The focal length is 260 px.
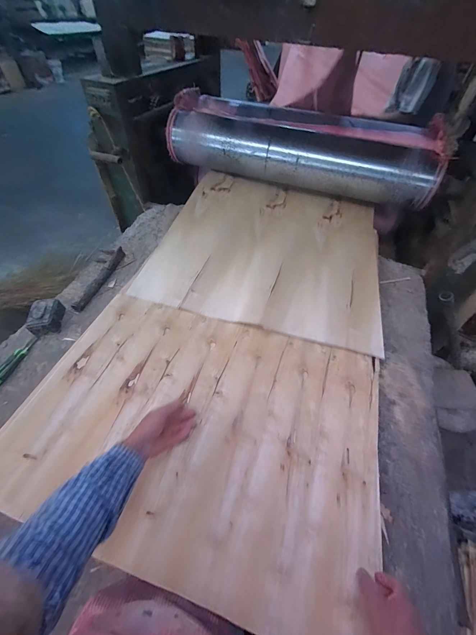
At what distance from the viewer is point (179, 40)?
1275mm

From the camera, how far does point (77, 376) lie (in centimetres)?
68.0

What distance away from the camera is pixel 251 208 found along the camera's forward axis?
1137mm

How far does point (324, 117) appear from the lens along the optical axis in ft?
3.693

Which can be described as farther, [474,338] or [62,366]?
[474,338]

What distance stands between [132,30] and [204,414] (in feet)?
4.598

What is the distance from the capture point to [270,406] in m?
0.645

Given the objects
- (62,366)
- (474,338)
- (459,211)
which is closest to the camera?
(62,366)

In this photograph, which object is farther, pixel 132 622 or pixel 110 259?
pixel 110 259

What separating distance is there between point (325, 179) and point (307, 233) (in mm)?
231

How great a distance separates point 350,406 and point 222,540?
0.403 meters

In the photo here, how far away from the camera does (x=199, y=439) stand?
0.597 m

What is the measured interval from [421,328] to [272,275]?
1.728ft

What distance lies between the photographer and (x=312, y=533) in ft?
1.647

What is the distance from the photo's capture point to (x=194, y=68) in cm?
140.9

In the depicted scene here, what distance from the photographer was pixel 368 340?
0.771m

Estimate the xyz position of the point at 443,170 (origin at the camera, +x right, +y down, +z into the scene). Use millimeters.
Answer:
(732, -523, 918)

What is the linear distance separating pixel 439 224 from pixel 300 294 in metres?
0.723

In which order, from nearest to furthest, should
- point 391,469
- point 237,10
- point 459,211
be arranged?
1. point 391,469
2. point 237,10
3. point 459,211

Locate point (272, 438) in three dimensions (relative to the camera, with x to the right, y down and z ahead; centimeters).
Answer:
(8.0, 28.1, 59.8)

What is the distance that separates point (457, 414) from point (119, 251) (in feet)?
5.033

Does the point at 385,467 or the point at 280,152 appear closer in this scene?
the point at 385,467

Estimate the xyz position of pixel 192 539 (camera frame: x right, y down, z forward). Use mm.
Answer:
(-86, 425, 492)
